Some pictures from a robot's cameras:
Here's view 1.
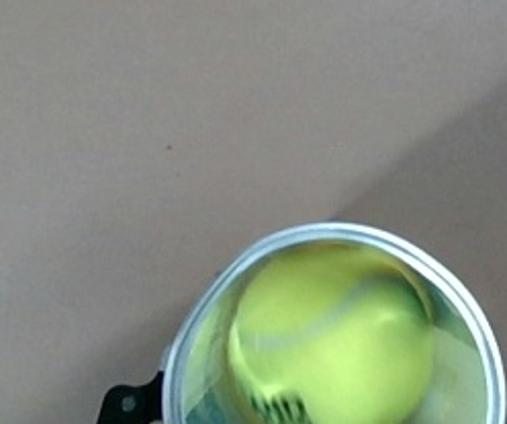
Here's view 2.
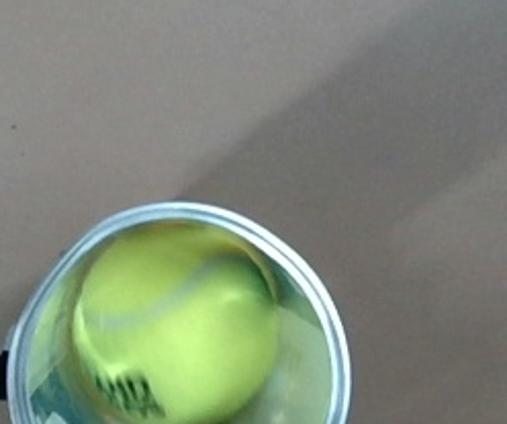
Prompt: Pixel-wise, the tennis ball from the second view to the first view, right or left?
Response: right

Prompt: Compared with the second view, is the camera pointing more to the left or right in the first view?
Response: left

